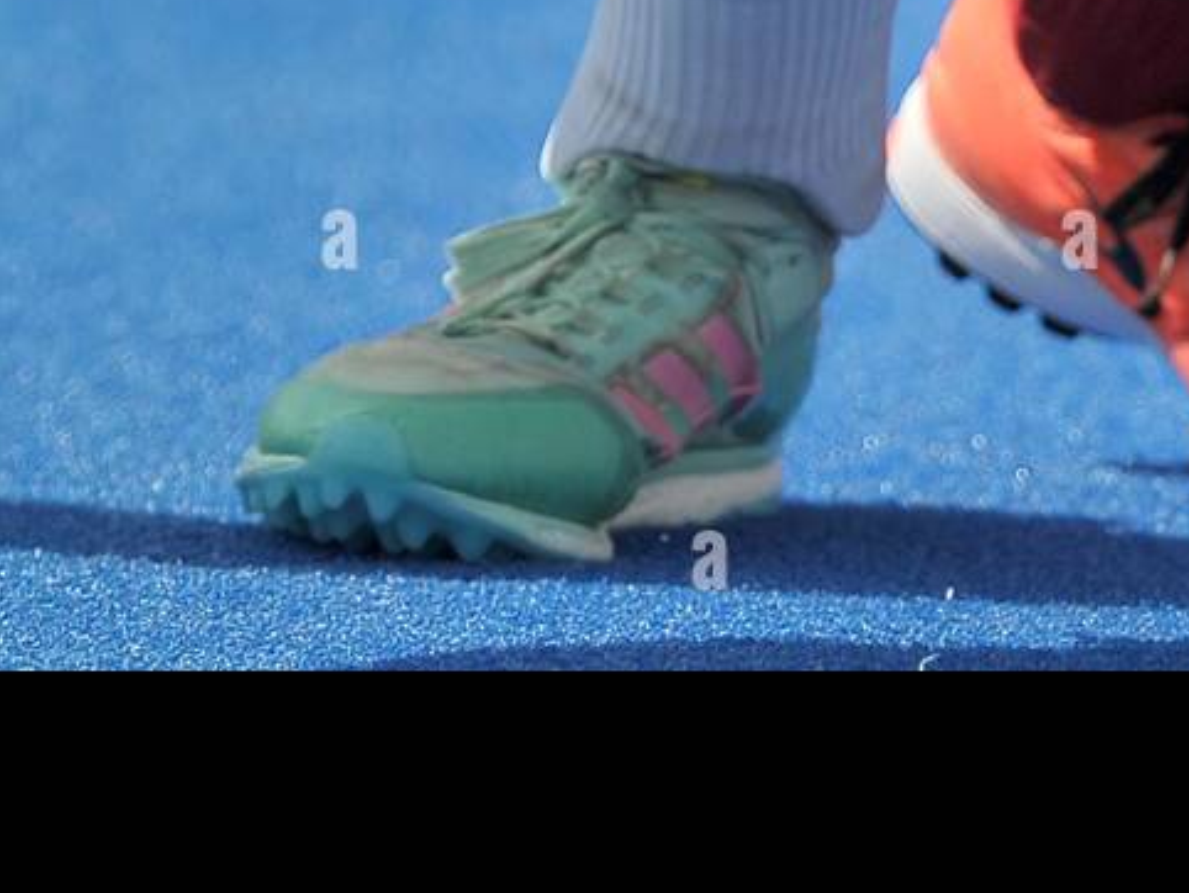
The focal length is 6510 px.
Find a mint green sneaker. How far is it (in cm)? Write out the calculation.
Position in the image: (566, 378)
Opposite edges: (262, 511), (835, 257)
Size in pixels = √((835 − 262)² + (511 − 257)²) = 627 px
Physical size ≈ 17.4 cm
Depth = focal length × physical size / size in pixels = 6510 × 17.4 / 627 = 180.7 cm
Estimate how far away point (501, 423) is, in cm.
177.6
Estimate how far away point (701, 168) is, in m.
1.844
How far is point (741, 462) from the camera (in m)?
1.860
